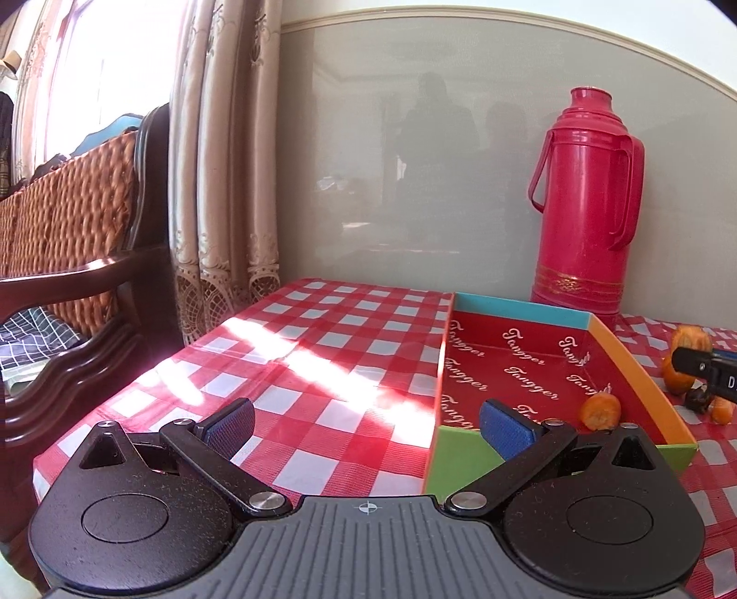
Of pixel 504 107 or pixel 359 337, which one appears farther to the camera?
pixel 504 107

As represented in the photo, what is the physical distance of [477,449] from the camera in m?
0.15

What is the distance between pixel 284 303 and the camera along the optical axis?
1.610 ft

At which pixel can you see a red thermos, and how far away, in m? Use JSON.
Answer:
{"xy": [585, 203], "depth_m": 0.374}

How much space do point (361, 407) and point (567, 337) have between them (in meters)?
0.25

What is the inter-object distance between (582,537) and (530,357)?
33.5cm

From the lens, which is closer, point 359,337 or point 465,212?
point 359,337

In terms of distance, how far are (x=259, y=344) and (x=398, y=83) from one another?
1.680 ft

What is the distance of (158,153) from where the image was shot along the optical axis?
0.55 meters

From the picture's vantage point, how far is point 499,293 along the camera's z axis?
589mm

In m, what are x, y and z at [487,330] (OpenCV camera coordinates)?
(0.132, 0.014, 0.368)

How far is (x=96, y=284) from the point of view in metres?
0.45

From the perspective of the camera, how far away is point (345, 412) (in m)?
0.26

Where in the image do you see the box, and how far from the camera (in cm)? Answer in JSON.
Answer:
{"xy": [530, 369], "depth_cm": 32.5}

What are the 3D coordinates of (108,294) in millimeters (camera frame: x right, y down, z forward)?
(-537, -50, 560)

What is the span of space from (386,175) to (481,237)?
20.2 cm

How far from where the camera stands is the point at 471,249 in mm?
581

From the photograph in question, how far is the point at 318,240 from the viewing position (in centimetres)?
65.2
